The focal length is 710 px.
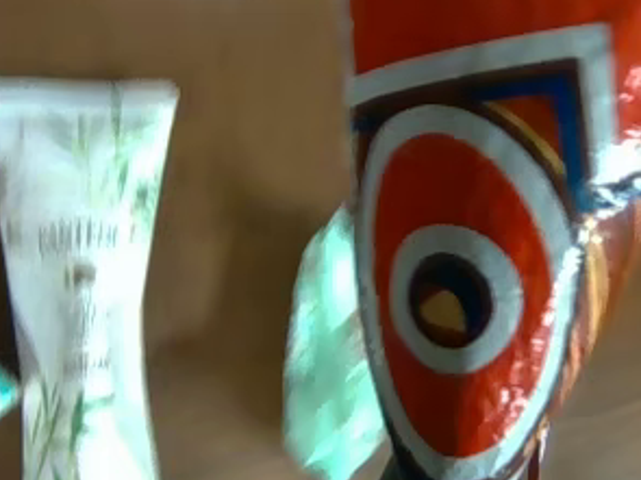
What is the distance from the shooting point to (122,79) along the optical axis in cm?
34.7

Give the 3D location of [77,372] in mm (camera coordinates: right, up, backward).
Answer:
(-87, -49, -283)

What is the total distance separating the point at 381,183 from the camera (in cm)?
6.8

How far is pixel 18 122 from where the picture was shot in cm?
31.3

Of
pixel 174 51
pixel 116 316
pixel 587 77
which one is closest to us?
pixel 587 77

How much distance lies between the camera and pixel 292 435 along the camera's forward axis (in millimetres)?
325

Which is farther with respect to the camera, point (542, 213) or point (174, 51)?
point (174, 51)

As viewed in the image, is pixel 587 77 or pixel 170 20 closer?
pixel 587 77

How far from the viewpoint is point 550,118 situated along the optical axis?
61 millimetres

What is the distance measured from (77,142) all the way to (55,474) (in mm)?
129

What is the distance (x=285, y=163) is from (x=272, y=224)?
0.03 meters

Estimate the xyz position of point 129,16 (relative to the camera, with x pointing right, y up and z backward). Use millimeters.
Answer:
(-88, 106, -352)

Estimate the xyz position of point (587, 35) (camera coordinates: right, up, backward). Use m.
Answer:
(0.024, 0.018, -0.059)

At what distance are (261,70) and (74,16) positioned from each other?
8.7 cm

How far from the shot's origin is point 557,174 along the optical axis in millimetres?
62

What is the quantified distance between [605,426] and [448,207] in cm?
41.2

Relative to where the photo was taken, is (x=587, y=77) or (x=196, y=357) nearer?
(x=587, y=77)

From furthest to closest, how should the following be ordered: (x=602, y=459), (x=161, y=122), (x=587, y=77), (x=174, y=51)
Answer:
(x=602, y=459) → (x=174, y=51) → (x=161, y=122) → (x=587, y=77)

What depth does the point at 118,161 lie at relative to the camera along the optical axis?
0.31m

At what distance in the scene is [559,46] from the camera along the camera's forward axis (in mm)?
60

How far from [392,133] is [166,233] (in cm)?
28.9

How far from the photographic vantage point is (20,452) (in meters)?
0.32

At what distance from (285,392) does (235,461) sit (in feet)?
0.14
